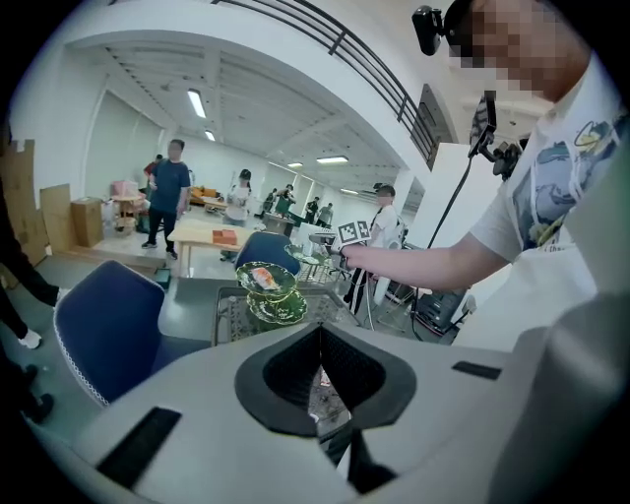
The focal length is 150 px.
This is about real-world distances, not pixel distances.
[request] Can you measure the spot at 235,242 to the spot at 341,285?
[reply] About 2012 mm, straight-line.
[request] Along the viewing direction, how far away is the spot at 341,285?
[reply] About 2778 mm from the camera.
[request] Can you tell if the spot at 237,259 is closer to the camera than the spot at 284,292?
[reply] Nope
